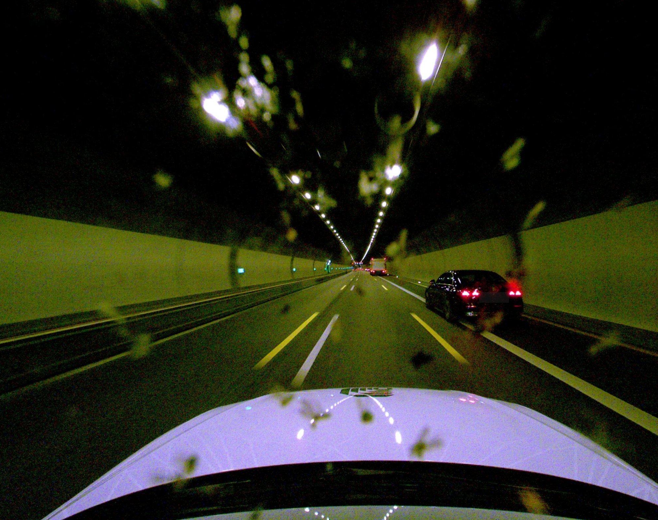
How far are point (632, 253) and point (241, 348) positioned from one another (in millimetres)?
9661

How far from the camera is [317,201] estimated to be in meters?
30.4

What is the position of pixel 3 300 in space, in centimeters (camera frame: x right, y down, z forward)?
(-881, 111, 975)

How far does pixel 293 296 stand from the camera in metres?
17.6

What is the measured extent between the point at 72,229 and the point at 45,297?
7.68 feet

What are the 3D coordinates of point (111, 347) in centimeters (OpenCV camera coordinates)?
(-388, 156, 621)

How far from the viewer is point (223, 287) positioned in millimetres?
22988

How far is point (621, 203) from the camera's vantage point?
7.35 meters

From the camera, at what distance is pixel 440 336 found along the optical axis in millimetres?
6819

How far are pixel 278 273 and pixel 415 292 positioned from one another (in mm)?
21919

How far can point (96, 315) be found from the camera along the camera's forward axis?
11.6 m

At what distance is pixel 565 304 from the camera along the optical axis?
9.78m

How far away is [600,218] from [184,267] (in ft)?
61.6

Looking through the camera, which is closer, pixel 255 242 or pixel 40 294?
pixel 40 294

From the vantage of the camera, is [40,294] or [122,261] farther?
[122,261]

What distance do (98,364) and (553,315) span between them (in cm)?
1089

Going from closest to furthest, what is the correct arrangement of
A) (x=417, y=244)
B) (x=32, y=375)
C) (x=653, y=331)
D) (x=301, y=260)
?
(x=32, y=375)
(x=653, y=331)
(x=417, y=244)
(x=301, y=260)

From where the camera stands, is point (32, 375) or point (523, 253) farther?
point (523, 253)

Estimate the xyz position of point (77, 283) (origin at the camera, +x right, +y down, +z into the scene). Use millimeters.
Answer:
(-8607, 816, 12095)

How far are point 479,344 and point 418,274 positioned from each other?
1314 inches

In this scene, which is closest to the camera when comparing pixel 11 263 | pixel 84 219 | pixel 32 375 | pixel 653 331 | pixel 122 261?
pixel 32 375

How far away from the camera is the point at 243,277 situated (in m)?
27.1

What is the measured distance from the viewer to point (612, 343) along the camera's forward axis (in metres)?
5.64
